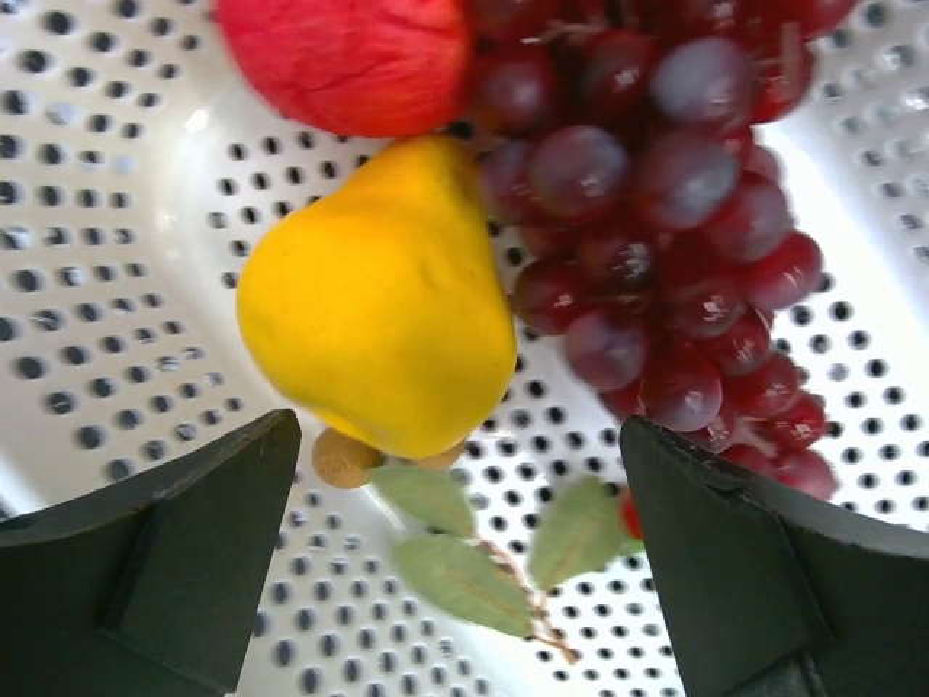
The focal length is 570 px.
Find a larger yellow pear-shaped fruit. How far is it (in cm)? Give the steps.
Location: (375, 320)
Edge pixels: (321, 200), (478, 424)
Size in pixels = sqrt((478 - 321)^2 + (424 - 200)^2) = 274 px
True size: about 7.0 cm
Depth = focal length * true size / size in pixels = 570 * 7.0 / 274 = 14.6 cm
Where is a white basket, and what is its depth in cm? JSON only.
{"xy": [147, 167], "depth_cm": 18.3}
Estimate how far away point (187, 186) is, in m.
0.190
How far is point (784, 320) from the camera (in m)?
0.183
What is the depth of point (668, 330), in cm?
13.8
